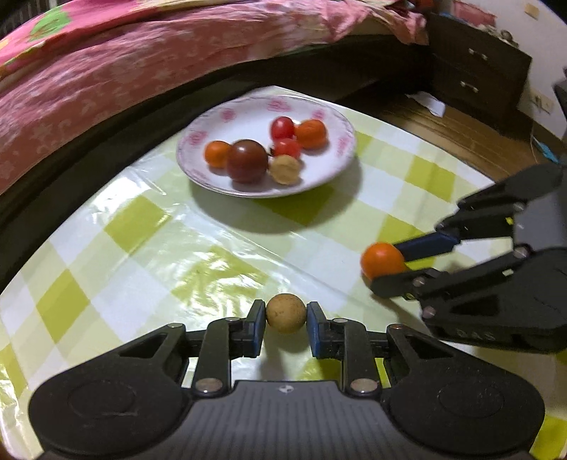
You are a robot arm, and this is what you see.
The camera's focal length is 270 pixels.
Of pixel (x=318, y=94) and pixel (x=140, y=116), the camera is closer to pixel (x=140, y=116).
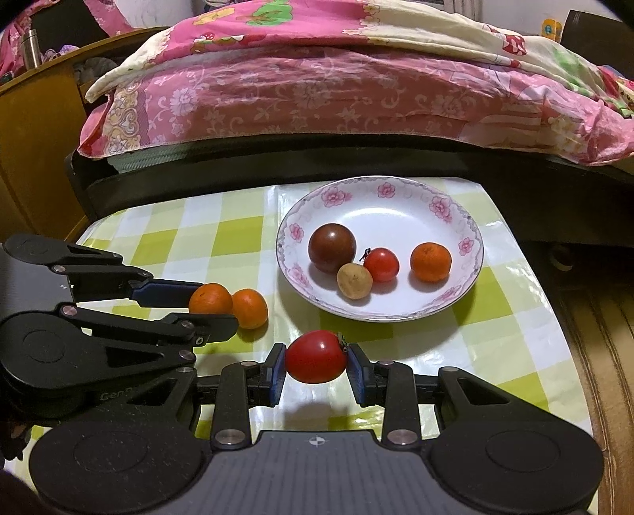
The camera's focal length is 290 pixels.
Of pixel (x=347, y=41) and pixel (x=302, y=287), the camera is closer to pixel (x=302, y=287).
